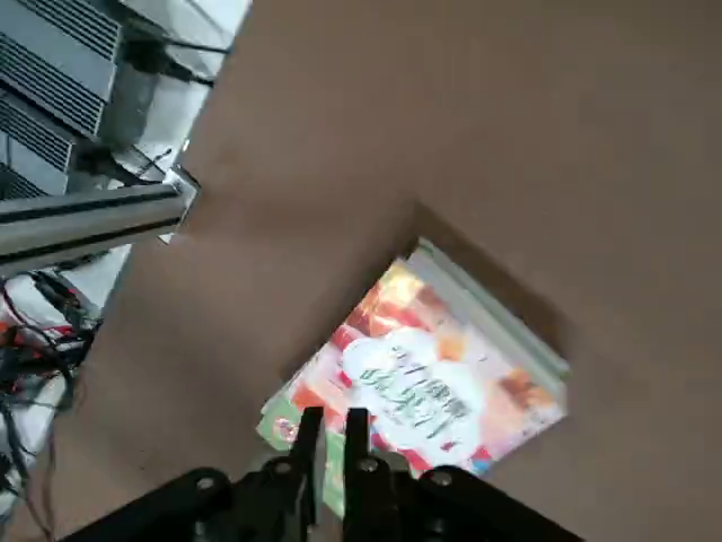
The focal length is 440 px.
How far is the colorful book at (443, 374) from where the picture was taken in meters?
about 0.355 m
